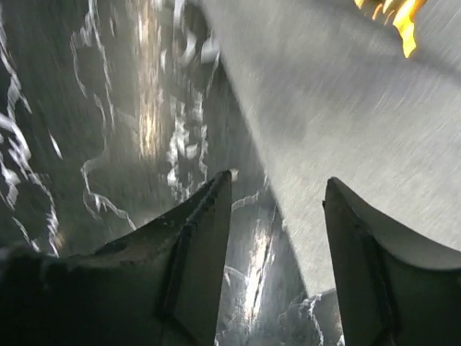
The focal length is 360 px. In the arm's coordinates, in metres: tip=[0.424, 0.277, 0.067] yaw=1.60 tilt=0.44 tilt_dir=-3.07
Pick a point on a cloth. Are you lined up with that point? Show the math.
Cloth: pixel (450, 137)
Spot straight below the gripper: (277, 129)
Offset right in the image ~ 0.096 m
Offset up in the image ~ -0.005 m
Image right, in the arm's axes = (cos(yaw), sin(yaw)) = (cos(1.60), sin(1.60)) = (-0.029, 1.000)
Image up, in the arm's axes = (-sin(yaw), cos(yaw)) = (-1.000, -0.029)
Move = offset right * image right + offset up * image up = 0.096 * (-0.029, 1.000) + (-0.005) * (-1.000, -0.029) = (0.002, 0.096) m
New position = tip + move = (0.424, 0.277) + (0.002, 0.096) = (0.426, 0.373) m
Length of the move = sqrt(0.002**2 + 0.096**2) = 0.096 m
Lined up (within 0.02 m)? 0.096 >= 0.02, so no
